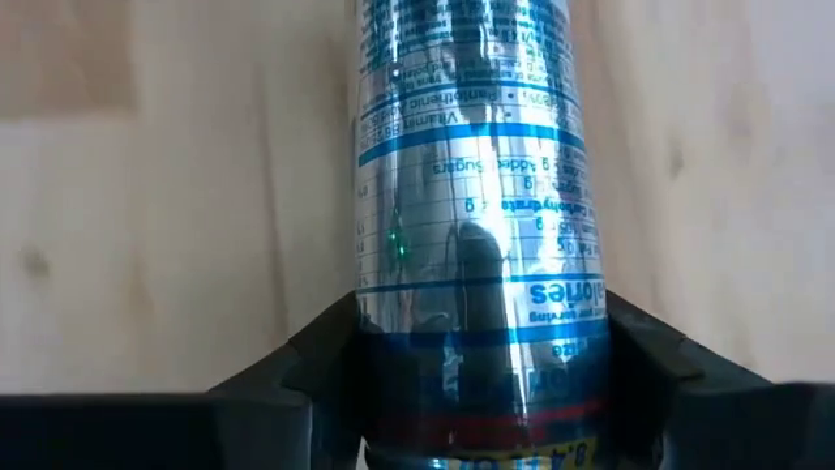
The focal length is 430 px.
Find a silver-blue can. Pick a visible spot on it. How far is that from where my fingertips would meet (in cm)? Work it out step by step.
Where the fingertips would meet: pixel (465, 308), depth ≈ 10.9 cm
Silver-blue can: pixel (483, 287), depth ≈ 6.9 cm
Ahead = object depth - fingertip depth = 6.9 - 10.9 = -4.0 cm
Right of the fingertips ≈ -0.1 cm
Down from the fingertips ≈ -1.0 cm
Distance = √(ahead² + right² + down²) = √((-4.0)² + (-0.1)² + (-1.0)²) = 4.1 cm
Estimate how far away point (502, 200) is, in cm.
7.2
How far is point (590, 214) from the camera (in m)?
0.082
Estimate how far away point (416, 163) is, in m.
0.075
